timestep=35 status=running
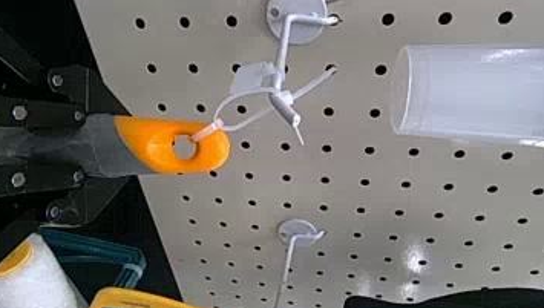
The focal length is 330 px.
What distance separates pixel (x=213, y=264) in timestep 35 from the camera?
Somewhere near 0.335m.
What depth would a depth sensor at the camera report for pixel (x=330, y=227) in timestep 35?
Roughly 0.279m.
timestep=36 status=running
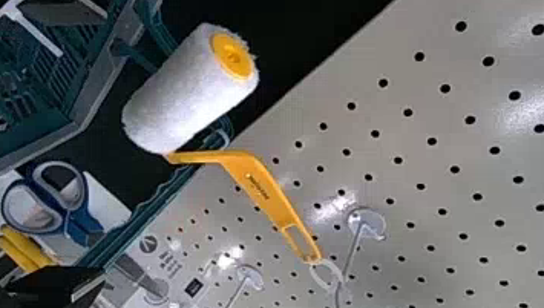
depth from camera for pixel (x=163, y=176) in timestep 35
It's 0.272m away.
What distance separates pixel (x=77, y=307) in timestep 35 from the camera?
0.254m from the camera.
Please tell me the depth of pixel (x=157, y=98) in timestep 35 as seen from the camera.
Estimated at 0.229m.
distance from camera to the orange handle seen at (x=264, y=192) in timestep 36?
Close to 0.215m.
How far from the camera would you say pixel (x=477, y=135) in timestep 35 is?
Roughly 0.103m.
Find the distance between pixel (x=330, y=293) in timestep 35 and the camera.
Maybe 0.336m.
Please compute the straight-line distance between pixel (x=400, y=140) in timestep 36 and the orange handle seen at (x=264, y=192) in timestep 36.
Somewhere around 0.117m.
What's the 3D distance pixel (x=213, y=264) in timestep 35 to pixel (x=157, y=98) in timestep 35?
Around 0.184m, point to point.
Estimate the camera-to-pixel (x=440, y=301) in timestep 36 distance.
Looks like 0.318m.
